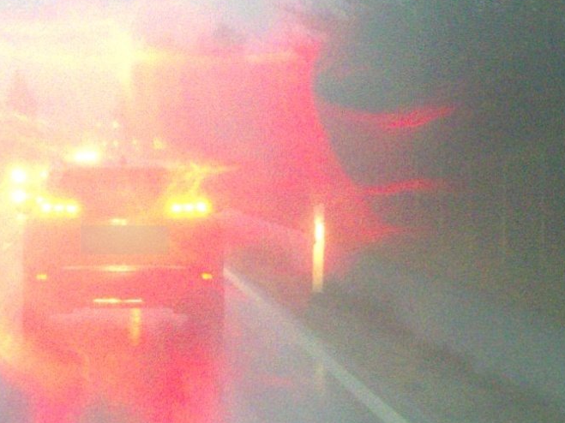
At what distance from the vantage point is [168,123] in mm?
24540

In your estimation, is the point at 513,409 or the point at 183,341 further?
the point at 183,341

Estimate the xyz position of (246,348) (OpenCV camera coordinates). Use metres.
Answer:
(-0.30, 1.14, 24.46)

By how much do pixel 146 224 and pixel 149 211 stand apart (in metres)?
0.12

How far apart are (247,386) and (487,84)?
31240 mm

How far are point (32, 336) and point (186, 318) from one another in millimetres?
1293

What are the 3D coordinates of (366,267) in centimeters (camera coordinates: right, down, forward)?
(99, 66, 3481)

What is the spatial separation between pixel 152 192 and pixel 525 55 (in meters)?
32.3

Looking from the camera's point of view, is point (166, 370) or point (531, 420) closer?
point (531, 420)

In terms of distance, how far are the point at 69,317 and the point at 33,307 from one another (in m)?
0.31

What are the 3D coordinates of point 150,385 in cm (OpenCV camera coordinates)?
(-110, 144, 2443)

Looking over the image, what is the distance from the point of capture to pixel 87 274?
959 inches

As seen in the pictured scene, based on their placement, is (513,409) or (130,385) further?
(130,385)

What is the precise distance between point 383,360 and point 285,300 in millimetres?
1773

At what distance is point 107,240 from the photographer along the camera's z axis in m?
24.3

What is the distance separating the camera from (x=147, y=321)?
2447 centimetres

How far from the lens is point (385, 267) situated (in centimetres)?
3487

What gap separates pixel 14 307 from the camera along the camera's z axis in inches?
959

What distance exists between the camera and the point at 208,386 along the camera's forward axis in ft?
79.8

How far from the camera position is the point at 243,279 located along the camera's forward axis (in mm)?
24443

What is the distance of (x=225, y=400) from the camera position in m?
24.4
